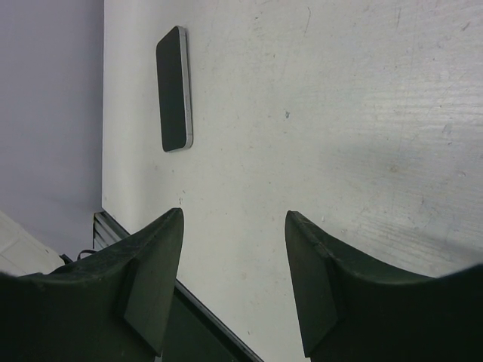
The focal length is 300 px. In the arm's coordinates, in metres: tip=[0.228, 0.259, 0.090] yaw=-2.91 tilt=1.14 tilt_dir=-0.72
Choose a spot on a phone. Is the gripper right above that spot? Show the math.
Phone: at (171, 49)
Spot straight below the gripper: (336, 205)
Gap right in the image ~ -0.221 m
Gap up in the image ~ 0.171 m
Image right, in the arm's axes = (cos(yaw), sin(yaw)) = (cos(-2.91), sin(-2.91)) = (-0.973, -0.230)
Image up, in the arm's axes = (-sin(yaw), cos(yaw)) = (0.230, -0.973)
Move = gap right * image right + gap up * image up = -0.221 * (-0.973, -0.230) + 0.171 * (0.230, -0.973) = (0.254, -0.116) m
New position = tip + move = (0.228, 0.259) + (0.254, -0.116) = (0.482, 0.143) m
Length of the move = sqrt(0.254**2 + (-0.116)**2) = 0.279 m
Lined up (within 0.02 m)? 0.279 >= 0.02, so no
